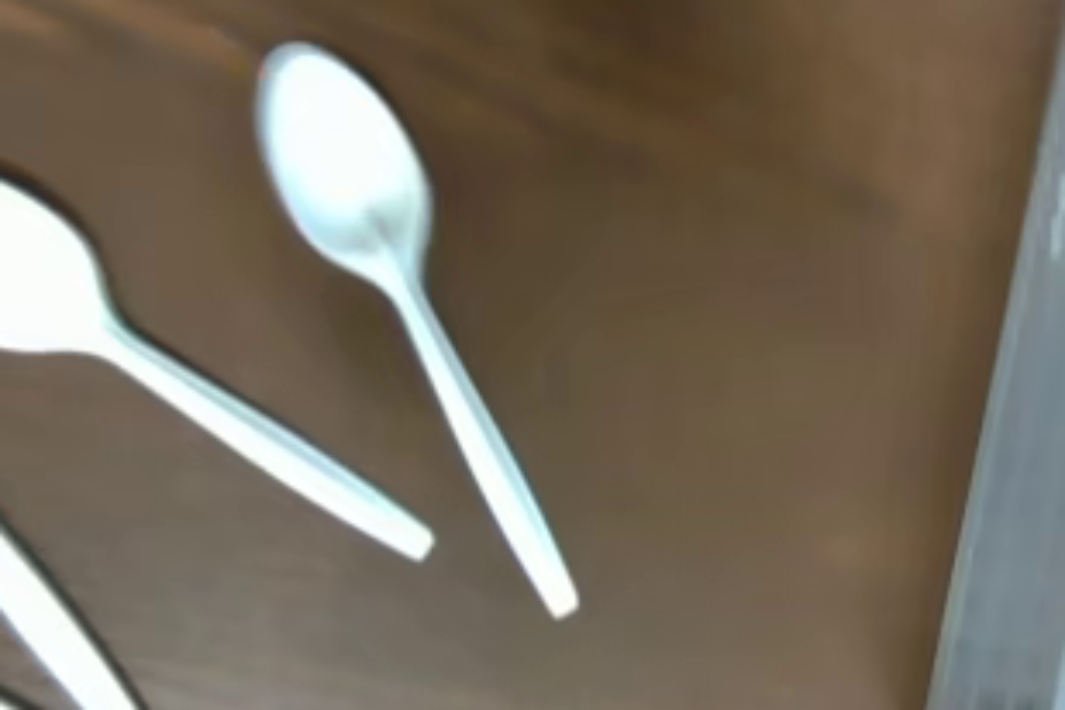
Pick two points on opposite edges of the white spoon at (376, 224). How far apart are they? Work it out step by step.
Actual size ≈ 14.8 cm
Edges: (277, 49), (540, 510)
Size in the image = sqrt((540 - 277)^2 + (510 - 49)^2) = 531 px
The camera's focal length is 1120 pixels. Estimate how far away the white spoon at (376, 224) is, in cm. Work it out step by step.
Distance from the camera = focal length * actual size / size in the image = 1120 * 14.8 / 531 = 31.2 cm
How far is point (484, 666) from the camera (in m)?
0.31
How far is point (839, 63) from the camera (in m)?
0.35
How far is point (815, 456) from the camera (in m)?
0.34
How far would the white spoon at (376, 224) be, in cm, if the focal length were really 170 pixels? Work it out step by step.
Distance from the camera = focal length * actual size / size in the image = 170 * 14.8 / 531 = 4.7 cm
